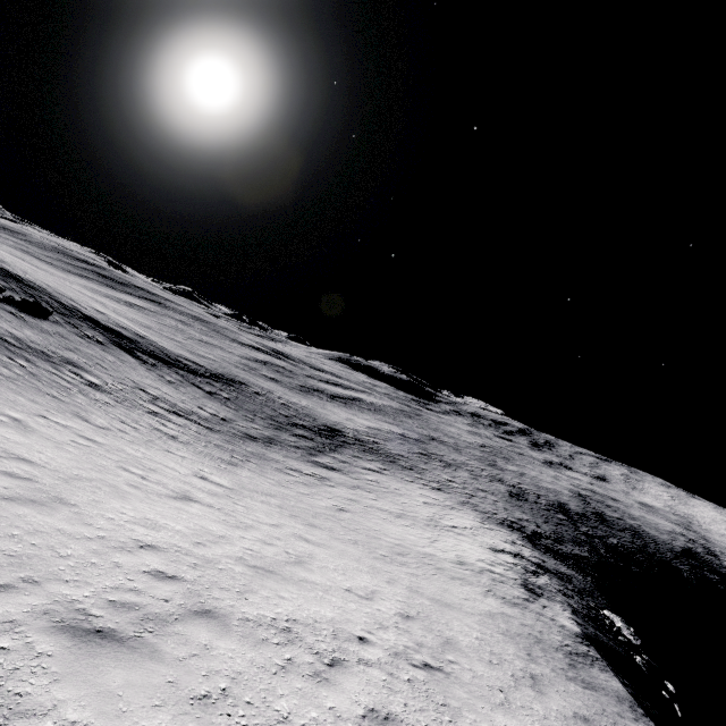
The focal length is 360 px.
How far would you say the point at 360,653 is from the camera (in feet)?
21.5

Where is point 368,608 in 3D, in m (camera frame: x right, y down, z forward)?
(0.12, 5.85, 8.64)

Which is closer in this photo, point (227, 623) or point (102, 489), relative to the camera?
point (227, 623)

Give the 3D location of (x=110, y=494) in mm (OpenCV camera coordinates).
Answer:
(-6209, 3223, 8930)

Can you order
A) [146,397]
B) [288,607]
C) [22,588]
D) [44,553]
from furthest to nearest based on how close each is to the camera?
[146,397] > [288,607] > [44,553] > [22,588]

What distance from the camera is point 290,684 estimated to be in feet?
16.4

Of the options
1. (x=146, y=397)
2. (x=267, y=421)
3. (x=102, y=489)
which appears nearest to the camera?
(x=102, y=489)

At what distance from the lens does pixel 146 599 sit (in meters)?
5.50

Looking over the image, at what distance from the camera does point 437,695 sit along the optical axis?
624cm

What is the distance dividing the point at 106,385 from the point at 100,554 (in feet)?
61.2

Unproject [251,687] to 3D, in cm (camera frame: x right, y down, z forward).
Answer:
(-143, 417, 465)

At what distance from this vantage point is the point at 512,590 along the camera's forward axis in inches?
628

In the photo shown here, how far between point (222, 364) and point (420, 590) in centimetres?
4418

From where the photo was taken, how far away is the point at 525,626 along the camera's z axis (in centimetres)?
1228

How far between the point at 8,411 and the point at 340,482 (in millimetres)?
18351

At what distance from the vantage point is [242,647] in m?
5.35

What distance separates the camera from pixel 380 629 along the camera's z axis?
25.9ft

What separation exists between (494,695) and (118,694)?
6800 mm

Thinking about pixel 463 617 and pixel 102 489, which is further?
pixel 463 617

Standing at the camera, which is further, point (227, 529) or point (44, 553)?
point (227, 529)

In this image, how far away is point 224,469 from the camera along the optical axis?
17406 mm

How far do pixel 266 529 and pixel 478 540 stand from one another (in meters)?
16.4

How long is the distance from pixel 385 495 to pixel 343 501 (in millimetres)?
6346
